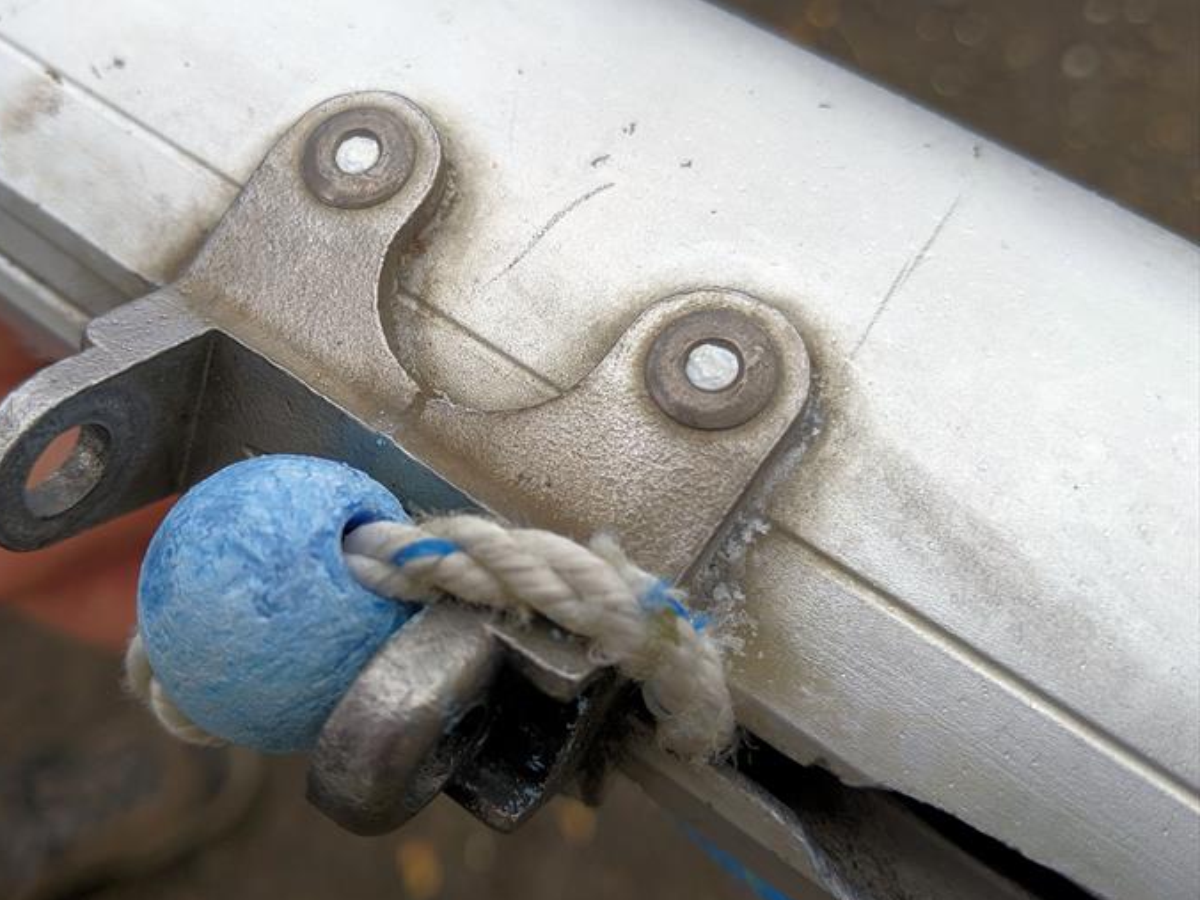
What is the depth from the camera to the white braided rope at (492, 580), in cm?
11.2
